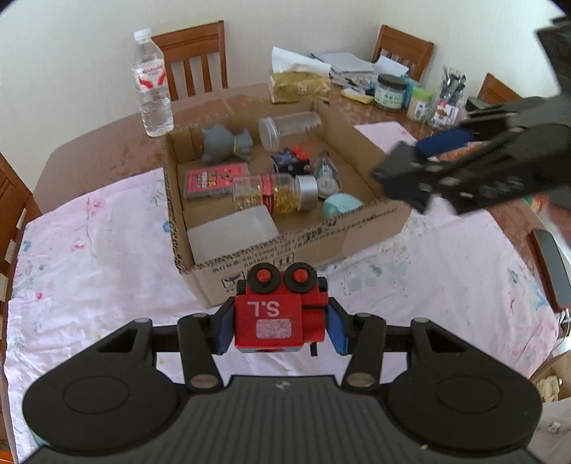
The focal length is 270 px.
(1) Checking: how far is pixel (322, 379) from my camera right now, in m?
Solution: Approximately 0.060 m.
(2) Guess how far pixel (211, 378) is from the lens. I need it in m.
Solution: Approximately 0.062 m.
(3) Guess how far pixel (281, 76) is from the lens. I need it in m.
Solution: Approximately 0.506 m.
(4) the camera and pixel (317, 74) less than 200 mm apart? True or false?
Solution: False.
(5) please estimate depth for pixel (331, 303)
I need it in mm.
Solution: Approximately 132 mm.
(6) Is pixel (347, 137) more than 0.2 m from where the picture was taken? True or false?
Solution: True.
